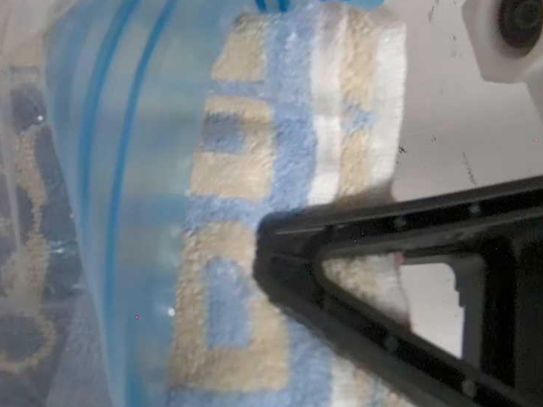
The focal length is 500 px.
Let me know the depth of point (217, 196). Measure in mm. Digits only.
126
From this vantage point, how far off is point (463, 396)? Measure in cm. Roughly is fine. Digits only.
11
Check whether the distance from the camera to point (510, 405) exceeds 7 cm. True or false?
True
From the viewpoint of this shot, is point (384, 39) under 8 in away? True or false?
True
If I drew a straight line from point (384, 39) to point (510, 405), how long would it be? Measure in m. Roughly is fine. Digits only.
0.08
